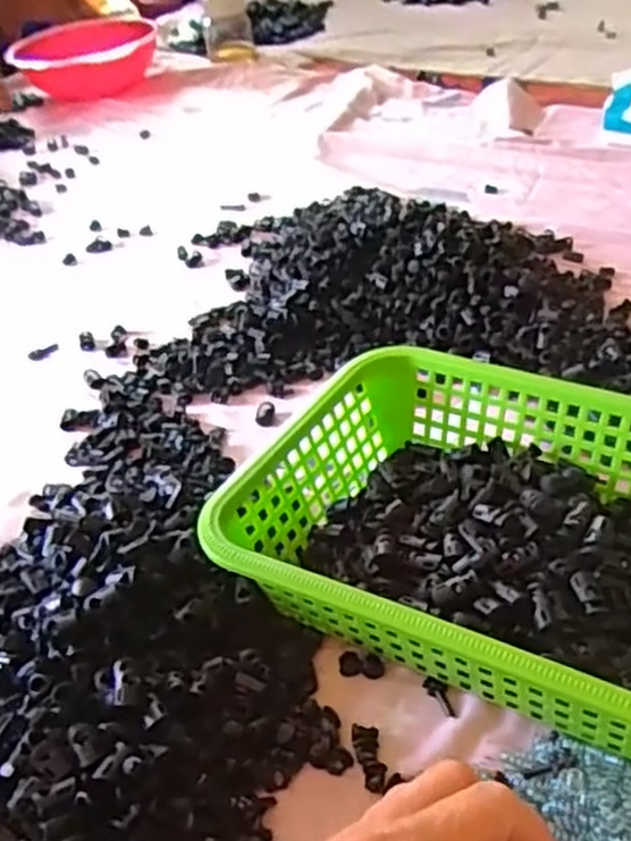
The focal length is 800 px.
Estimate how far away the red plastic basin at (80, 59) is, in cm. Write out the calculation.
Edge pixels: (4, 58), (156, 35)
Actual size ≈ 25.5 cm
Apparent size = √((156 - 4)² + (58 - 35)²) = 154 px
Distance from the camera = focal length × actual size / apparent size = 800 × 25.5 / 154 = 132.5 cm
